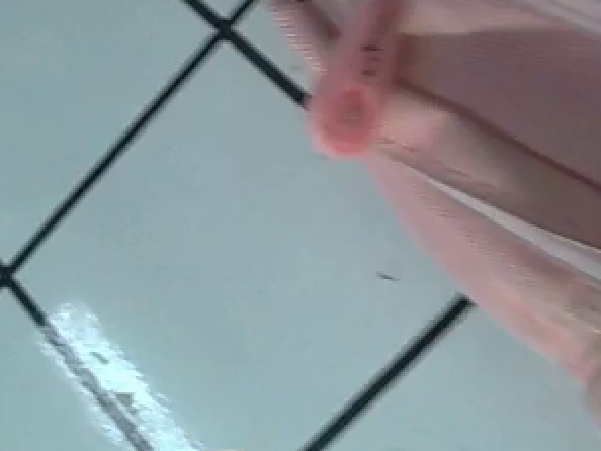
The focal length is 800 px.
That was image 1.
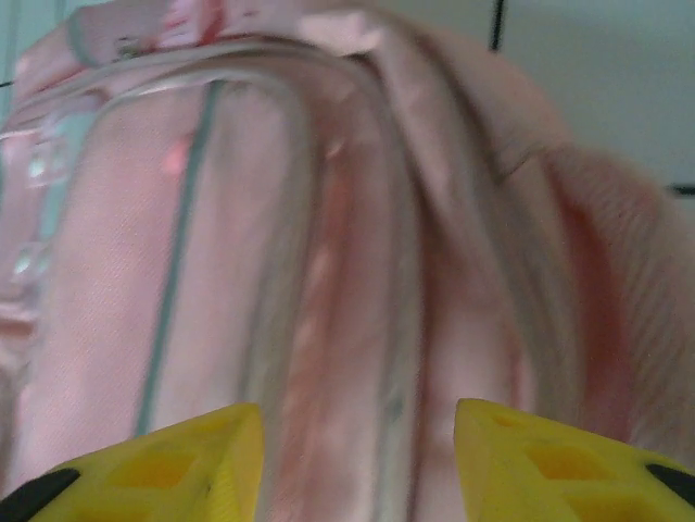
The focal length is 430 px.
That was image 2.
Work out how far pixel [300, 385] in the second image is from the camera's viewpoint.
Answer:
Looks like 0.133m.
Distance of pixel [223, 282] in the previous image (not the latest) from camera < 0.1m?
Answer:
No
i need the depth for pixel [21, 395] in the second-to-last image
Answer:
0.231m from the camera.
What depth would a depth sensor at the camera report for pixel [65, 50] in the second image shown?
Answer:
Roughly 0.240m.
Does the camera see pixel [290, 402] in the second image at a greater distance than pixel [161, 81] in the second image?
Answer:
No
